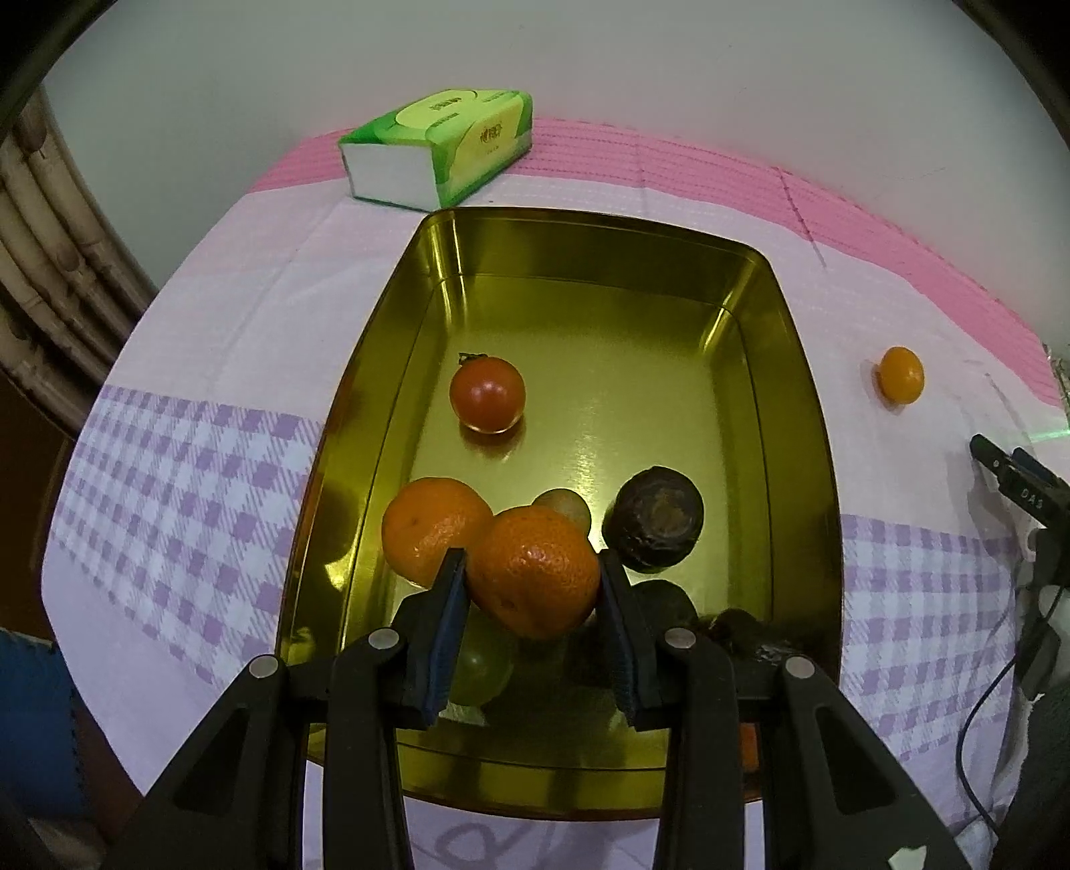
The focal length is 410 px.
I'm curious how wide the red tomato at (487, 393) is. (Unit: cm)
approximately 3.0 centimetres

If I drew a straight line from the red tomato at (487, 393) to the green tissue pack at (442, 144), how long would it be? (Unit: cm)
approximately 18.4 centimetres

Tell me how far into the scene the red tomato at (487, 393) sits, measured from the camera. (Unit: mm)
approximately 155 millimetres

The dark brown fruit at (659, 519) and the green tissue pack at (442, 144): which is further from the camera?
the green tissue pack

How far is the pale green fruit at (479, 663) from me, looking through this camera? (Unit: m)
approximately 0.112 metres

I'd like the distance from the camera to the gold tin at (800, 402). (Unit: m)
approximately 0.141 metres

